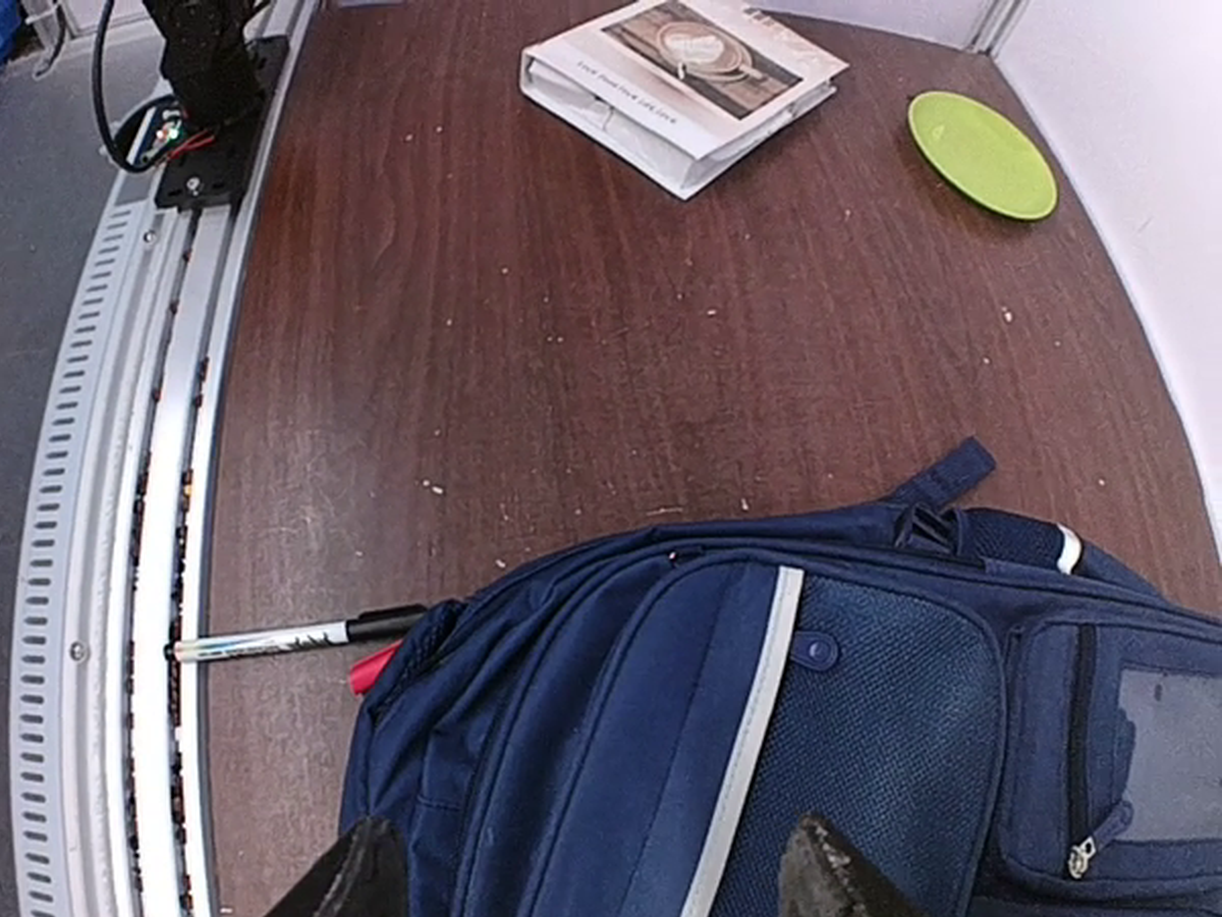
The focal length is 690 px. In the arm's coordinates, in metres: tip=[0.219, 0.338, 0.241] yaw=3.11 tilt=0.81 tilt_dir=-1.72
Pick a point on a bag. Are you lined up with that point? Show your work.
Bag: at (595, 744)
Where the gripper would land, going straight down: (544, 796)
Gap right in the picture ≈ 0.016 m
Gap up in the picture ≈ 0.019 m
Picture right, in the arm's axes = (cos(yaw), sin(yaw)) = (cos(3.11), sin(3.11)) = (-1.000, 0.032)
Picture up, in the arm's axes = (-sin(yaw), cos(yaw)) = (-0.032, -1.000)
Move = gap right × picture right + gap up × picture up = 0.016 × (-1.000, 0.032) + 0.019 × (-0.032, -1.000) = (-0.017, -0.018) m
New position = tip + move = (0.219, 0.338) + (-0.017, -0.018) = (0.202, 0.320) m
Length of the move = √((-0.017)² + (-0.018)²) = 0.025 m
Lined up (within 0.02 m)? 0.025 ≥ 0.02, so no
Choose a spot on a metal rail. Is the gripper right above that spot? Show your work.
Metal rail: at (106, 712)
Where the gripper would land, going straight down: (544, 796)
Gap right in the picture ≈ -0.228 m
Gap up in the picture ≈ 0.020 m
Picture right, in the arm's axes = (cos(yaw), sin(yaw)) = (cos(3.11), sin(3.11)) = (-1.000, 0.032)
Picture up, in the arm's axes = (-sin(yaw), cos(yaw)) = (-0.032, -1.000)
Move = gap right × picture right + gap up × picture up = -0.228 × (-1.000, 0.032) + 0.020 × (-0.032, -1.000) = (0.227, -0.027) m
New position = tip + move = (0.219, 0.338) + (0.227, -0.027) = (0.446, 0.311) m
Length of the move = √(0.227² + (-0.027)²) = 0.229 m
Lined up (within 0.02 m)? 0.229 ≥ 0.02, so no
